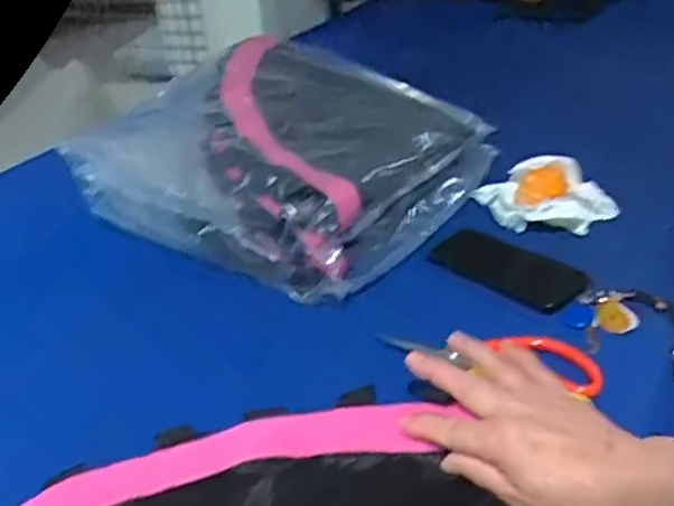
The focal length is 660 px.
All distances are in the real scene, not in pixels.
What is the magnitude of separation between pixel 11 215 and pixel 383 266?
47.9cm

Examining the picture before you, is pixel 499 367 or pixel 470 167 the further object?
pixel 470 167

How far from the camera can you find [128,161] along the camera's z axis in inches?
30.27

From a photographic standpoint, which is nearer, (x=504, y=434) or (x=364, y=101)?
(x=504, y=434)

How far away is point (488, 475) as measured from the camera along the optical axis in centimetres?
46.2

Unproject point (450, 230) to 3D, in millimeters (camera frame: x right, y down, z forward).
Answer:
(135, -27, 788)

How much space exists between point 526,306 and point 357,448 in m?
0.25

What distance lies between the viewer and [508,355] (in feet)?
1.70

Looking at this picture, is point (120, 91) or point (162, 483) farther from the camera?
point (120, 91)

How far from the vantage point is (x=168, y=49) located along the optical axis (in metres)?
2.35

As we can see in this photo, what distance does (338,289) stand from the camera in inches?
27.26

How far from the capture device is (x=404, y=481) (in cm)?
47.5

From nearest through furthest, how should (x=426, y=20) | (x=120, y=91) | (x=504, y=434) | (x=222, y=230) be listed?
(x=504, y=434)
(x=222, y=230)
(x=426, y=20)
(x=120, y=91)

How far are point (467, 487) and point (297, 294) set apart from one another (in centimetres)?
30.6

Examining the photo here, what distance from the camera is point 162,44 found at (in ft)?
7.67

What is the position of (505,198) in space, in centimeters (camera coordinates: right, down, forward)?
(20.5, -6.6, 80.6)

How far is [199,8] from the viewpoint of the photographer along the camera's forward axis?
2024 mm

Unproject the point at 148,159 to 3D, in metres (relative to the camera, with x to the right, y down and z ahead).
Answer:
(-0.222, -0.110, 0.781)

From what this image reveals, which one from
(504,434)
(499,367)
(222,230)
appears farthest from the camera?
(222,230)

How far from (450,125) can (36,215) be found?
56.5 cm

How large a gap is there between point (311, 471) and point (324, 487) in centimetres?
2.3

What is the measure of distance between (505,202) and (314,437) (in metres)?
0.41

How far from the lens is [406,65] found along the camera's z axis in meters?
1.47
